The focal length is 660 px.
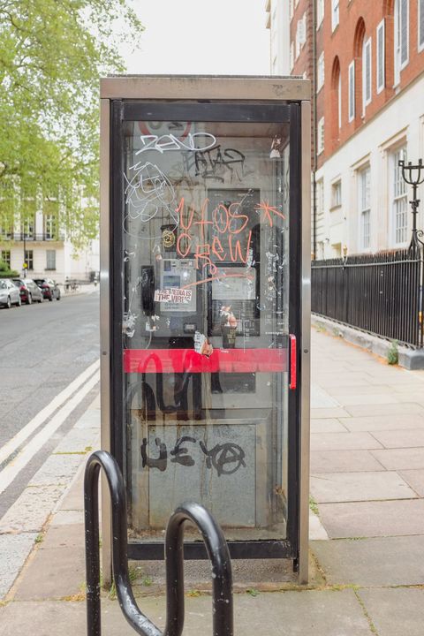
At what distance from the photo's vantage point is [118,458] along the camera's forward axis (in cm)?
357

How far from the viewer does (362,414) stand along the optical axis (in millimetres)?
7770

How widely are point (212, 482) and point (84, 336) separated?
14230mm

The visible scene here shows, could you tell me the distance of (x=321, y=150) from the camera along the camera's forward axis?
32.1 metres

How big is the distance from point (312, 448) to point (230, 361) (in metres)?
3.00

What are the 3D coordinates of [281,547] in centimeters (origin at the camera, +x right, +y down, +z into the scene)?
(37, 124, 358)

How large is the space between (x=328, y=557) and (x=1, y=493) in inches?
112

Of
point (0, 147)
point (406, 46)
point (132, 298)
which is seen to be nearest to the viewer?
point (132, 298)

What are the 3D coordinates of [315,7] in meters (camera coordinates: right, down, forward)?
(4.97, -14.87, 31.78)

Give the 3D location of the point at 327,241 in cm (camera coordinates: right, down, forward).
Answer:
(519, -344, 2986)

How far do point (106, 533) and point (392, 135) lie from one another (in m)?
18.5

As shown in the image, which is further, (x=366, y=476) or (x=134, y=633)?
(x=366, y=476)

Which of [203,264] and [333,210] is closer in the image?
[203,264]

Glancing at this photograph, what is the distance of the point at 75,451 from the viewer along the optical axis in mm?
6449

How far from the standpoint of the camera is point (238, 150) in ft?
12.5

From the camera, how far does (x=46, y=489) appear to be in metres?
5.36

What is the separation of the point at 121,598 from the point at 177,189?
2.21 metres

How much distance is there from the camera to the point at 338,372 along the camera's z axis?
11.1 m

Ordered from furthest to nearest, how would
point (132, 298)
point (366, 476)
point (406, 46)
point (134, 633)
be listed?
point (406, 46)
point (366, 476)
point (132, 298)
point (134, 633)

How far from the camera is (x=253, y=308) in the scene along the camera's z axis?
380 cm

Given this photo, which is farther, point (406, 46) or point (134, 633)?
point (406, 46)

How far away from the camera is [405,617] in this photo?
3.23 m

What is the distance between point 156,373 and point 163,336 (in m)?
0.22
